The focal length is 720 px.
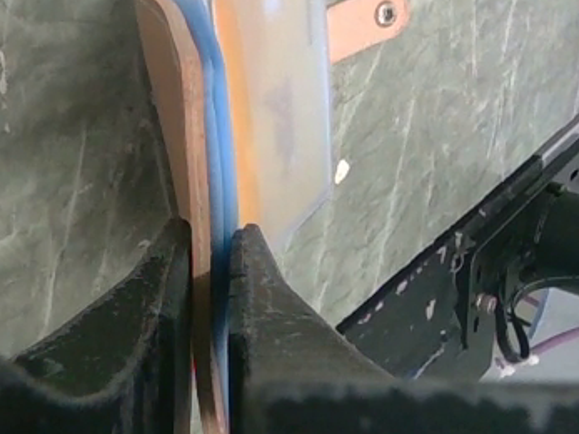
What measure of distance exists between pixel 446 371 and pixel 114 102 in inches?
11.73

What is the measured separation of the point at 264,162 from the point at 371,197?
11.9cm

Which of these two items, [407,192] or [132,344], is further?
[407,192]

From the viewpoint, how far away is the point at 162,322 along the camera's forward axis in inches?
3.63

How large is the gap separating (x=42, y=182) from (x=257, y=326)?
115 mm

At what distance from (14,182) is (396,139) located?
19.0 centimetres

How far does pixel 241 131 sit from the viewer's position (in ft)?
0.649

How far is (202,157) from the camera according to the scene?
5.58 inches

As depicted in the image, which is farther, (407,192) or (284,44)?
(407,192)

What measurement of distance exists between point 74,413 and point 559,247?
445 millimetres

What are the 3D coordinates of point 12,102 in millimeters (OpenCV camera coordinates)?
(-69, -28, 173)

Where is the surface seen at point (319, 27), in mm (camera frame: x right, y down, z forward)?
(9, -60, 223)

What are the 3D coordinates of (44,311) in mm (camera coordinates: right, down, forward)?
(-68, 26, 200)

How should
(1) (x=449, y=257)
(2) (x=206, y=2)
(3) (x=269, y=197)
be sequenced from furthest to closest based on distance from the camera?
1. (1) (x=449, y=257)
2. (3) (x=269, y=197)
3. (2) (x=206, y=2)

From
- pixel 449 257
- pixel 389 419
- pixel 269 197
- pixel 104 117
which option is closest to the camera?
pixel 389 419

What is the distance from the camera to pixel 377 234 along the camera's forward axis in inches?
13.27

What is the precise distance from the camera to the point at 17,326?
7.62 inches

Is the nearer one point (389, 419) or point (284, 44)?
point (389, 419)

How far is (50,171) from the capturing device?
0.615 feet

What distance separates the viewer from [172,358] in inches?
3.21

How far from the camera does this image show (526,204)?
0.454 m

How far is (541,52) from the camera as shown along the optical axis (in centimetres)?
43.7
